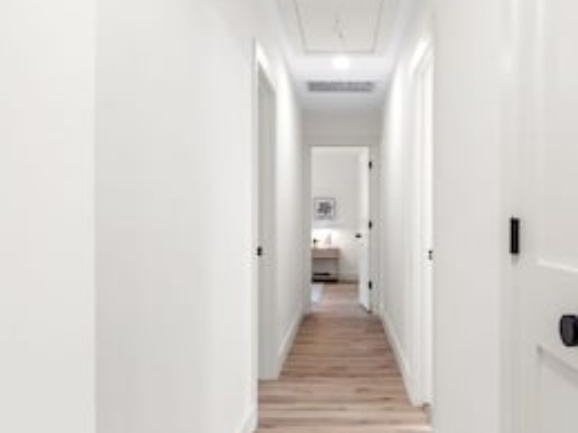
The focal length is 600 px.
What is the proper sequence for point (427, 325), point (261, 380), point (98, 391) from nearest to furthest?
point (98, 391) → point (427, 325) → point (261, 380)

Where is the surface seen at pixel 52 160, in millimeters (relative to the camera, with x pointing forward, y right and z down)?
(1213, -451, -102)

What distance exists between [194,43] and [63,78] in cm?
86

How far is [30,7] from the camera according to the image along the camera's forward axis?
1.23m

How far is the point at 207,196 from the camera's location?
2.18 metres

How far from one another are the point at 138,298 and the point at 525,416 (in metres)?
0.95

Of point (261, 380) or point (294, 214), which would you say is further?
point (294, 214)

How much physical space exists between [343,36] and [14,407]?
3.43m

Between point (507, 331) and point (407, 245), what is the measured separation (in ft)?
9.01

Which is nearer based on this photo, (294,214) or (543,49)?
(543,49)

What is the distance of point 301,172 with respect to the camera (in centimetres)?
617

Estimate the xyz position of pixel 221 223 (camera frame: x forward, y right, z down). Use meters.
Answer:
(2.40, -0.26, 0.03)

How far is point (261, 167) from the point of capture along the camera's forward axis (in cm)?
418

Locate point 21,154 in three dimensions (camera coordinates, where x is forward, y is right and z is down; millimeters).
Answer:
(1218, -511, -115)

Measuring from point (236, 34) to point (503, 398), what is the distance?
1.97m

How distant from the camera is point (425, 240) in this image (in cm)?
364

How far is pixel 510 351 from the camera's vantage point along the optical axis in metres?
1.45

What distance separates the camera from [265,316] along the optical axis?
168 inches

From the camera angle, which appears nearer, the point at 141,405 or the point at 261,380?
the point at 141,405

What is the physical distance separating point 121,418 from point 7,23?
83 centimetres

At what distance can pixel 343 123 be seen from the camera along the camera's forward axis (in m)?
6.57

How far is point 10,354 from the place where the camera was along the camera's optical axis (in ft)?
3.91

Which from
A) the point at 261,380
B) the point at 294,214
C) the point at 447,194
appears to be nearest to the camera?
the point at 447,194
